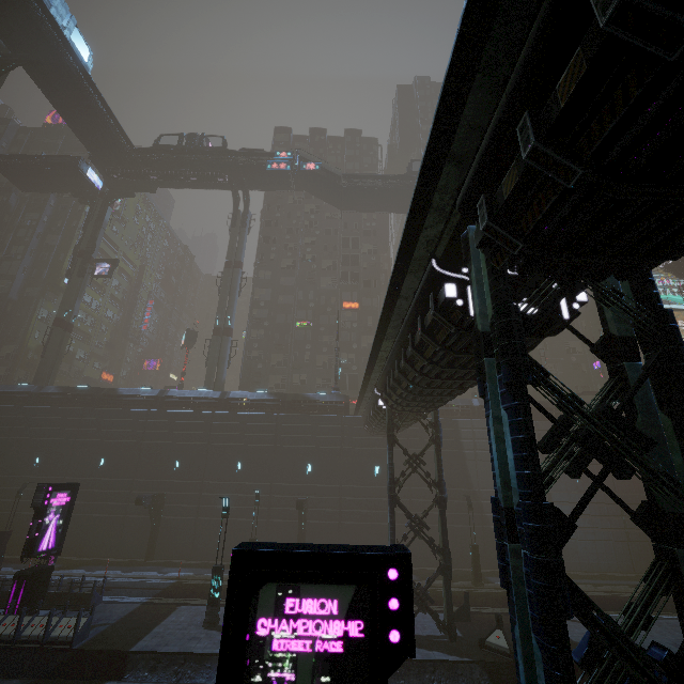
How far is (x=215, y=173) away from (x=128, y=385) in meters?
48.0

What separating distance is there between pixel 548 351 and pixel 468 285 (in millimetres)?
45924

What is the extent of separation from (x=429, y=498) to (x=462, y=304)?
2651 centimetres

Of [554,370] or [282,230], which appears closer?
[554,370]

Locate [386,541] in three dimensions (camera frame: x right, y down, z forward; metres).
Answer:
(3.68, 16.52, 28.34)

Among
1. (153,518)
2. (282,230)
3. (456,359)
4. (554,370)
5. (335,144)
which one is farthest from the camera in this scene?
(335,144)

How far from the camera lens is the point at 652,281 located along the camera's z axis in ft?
19.6

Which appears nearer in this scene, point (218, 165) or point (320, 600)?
point (320, 600)

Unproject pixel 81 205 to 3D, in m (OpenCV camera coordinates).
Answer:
(-41.30, -21.63, 54.28)

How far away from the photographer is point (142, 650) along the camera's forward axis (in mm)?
13945

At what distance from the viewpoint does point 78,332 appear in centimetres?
5672

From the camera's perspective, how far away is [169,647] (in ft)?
46.8

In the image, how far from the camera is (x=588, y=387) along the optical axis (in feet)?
146

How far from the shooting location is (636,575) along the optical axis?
2711 centimetres

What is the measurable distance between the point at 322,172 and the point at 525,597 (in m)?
42.7

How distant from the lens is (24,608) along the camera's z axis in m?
14.4

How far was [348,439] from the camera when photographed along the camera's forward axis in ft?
102

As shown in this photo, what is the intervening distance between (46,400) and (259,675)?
39225 millimetres

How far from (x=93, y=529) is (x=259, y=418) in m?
15.9

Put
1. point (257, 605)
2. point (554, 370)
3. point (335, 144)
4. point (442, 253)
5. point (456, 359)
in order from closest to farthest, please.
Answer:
point (257, 605) → point (442, 253) → point (456, 359) → point (554, 370) → point (335, 144)

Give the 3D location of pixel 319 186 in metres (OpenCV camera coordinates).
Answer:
(-2.86, -19.34, 42.53)

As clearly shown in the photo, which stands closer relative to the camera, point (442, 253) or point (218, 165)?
point (442, 253)

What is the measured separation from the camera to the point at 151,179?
4266cm
